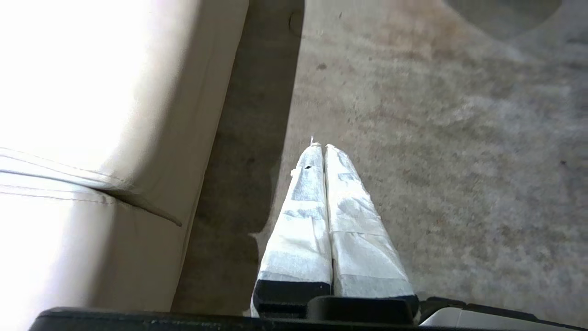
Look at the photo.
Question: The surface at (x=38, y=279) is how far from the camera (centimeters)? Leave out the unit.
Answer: 22.1

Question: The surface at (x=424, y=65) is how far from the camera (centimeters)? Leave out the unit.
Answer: 84.1

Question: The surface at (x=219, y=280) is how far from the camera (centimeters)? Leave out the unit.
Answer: 62.7

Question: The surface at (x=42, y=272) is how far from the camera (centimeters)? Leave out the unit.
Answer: 22.3

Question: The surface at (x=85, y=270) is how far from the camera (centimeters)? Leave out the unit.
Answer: 23.5

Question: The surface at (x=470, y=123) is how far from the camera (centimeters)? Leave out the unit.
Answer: 79.0

